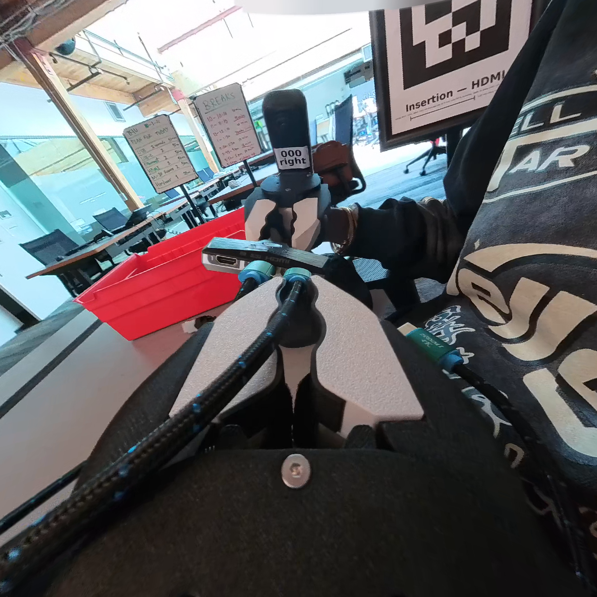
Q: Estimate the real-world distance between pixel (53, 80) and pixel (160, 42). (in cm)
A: approx. 233.5 cm
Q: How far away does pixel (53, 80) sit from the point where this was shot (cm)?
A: approx. 336.4 cm
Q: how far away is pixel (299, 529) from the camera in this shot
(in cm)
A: approx. 4.2 cm
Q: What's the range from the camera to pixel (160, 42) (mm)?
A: approx. 4637 mm
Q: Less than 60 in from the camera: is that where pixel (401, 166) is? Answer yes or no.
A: no
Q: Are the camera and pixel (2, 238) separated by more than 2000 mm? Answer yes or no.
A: yes
